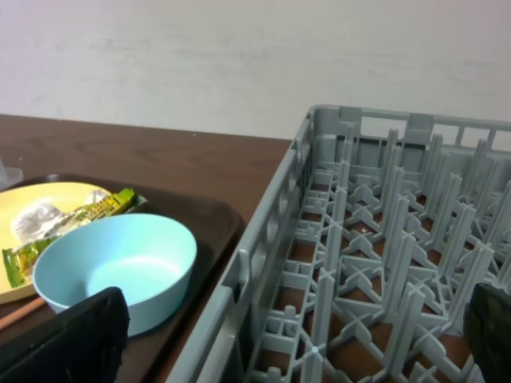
The grey rack at 398,218 won't move. To reach it, does the wooden chopstick at 18,314 go up or down in the image?

up

Okay, so there's the wooden chopstick at 18,314. Is the brown serving tray at 214,222 closer to the camera than that, or farther?

farther

The wooden chopstick at 18,314 is the destination. Which way should the brown serving tray at 214,222 be pushed: left or right?

left

Based on this photo, does the grey rack at 398,218 appear left of the end effector? Reply YES or NO.

NO

